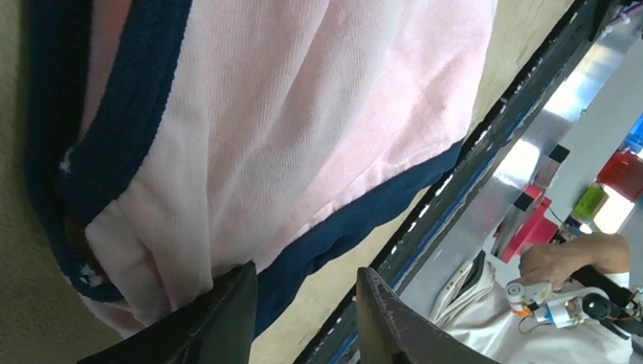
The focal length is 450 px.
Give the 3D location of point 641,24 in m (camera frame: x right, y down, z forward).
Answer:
(0.538, -0.265, 0.755)

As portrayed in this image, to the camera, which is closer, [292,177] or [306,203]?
[292,177]

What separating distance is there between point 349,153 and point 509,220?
2.701 ft

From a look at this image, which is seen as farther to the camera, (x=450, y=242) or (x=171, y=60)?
(x=450, y=242)

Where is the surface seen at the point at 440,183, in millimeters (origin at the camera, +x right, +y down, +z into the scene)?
(80, 1, 304)

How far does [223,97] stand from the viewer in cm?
9.2

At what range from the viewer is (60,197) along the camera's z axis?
0.07m

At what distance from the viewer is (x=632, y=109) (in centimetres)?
243.6

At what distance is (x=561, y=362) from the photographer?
100.4cm

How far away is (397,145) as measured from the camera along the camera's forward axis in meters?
0.17

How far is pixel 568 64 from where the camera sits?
394 mm

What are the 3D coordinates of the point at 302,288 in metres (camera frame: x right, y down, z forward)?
(-0.009, 0.050, 0.210)

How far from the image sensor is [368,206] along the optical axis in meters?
0.18

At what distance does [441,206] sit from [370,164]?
0.612 ft

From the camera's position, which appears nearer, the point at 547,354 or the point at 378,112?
the point at 378,112

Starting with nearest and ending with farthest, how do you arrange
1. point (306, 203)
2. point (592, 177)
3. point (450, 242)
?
point (306, 203)
point (450, 242)
point (592, 177)

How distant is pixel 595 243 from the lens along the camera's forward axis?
3.132ft

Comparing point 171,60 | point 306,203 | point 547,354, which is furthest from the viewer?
point 547,354

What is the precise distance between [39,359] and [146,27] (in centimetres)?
8.1

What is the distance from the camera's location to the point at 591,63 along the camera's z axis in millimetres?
523

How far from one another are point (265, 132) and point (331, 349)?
254 millimetres

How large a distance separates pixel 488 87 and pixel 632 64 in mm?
2762
